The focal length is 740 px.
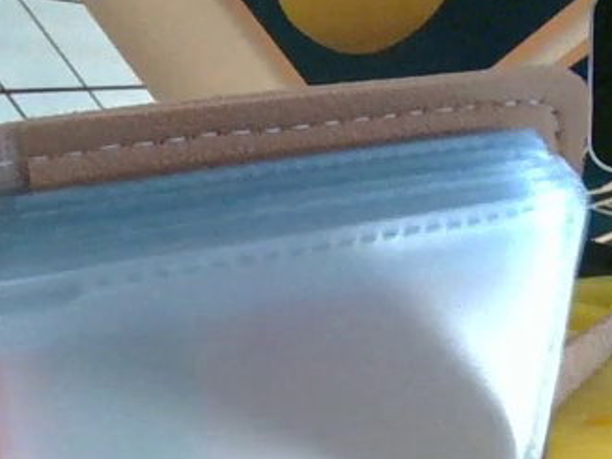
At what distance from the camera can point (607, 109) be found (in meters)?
0.166

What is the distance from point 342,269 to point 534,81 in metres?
0.031

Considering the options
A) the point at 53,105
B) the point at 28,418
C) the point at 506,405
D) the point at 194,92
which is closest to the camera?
the point at 28,418

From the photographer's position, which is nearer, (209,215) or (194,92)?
(209,215)

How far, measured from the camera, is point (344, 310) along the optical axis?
70mm

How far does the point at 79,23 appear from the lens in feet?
2.213

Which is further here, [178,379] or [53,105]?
[53,105]

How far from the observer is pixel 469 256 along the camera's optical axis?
2.89 inches

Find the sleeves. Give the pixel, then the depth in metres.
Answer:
(262, 396), 0.070 metres

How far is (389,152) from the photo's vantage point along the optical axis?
7.3cm

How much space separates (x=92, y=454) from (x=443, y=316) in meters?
0.037

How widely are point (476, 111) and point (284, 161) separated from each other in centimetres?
2.2

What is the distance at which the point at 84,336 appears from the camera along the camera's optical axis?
59 mm

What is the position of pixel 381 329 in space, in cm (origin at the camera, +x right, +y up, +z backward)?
(0.7, -1.0, -7.3)

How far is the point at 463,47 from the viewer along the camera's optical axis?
2.199 feet

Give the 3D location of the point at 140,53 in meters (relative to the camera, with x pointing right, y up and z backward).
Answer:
(-0.166, 0.176, -0.755)

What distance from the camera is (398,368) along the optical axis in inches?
2.98

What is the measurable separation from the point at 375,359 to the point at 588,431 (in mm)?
49
